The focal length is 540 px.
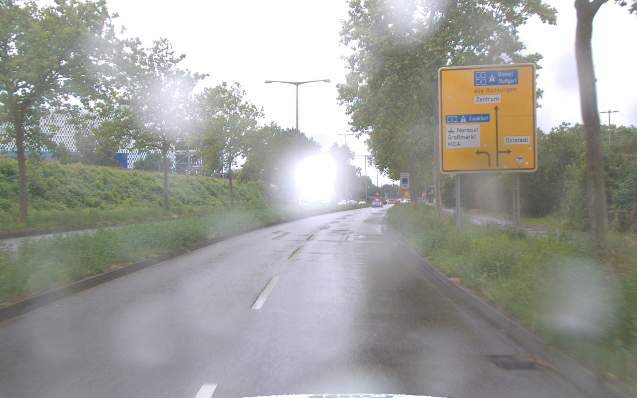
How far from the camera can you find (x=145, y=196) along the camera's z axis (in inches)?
2578

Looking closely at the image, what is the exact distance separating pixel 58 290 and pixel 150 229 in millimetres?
5776

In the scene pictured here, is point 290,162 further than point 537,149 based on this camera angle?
Yes

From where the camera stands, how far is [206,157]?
51.8 metres

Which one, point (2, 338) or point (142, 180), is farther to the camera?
point (142, 180)

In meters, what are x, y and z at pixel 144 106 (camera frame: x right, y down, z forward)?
(-11.80, -5.58, 35.32)

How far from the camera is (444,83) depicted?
648 inches

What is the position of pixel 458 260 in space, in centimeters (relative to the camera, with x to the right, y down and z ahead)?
(241, 110, 961)

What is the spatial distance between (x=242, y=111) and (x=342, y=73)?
3831 centimetres

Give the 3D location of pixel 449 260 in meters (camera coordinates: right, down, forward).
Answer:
(2.50, 1.23, 10.65)

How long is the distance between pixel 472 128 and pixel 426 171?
6.09 feet

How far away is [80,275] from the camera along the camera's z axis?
8770 mm

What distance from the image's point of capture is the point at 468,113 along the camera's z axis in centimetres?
1636

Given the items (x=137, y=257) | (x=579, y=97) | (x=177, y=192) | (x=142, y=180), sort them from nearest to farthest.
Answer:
(x=137, y=257) → (x=579, y=97) → (x=142, y=180) → (x=177, y=192)

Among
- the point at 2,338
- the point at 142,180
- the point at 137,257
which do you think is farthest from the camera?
the point at 142,180

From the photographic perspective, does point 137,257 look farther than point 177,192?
No

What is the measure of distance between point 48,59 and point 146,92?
18.3 meters

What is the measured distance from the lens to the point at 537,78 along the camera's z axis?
52.8ft

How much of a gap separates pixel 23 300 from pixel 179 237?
292 inches

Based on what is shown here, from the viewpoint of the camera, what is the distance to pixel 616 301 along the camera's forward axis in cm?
459

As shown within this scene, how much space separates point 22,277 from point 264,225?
18.9 metres

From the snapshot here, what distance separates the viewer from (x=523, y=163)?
15.5 meters

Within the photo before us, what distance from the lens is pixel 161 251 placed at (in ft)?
41.3
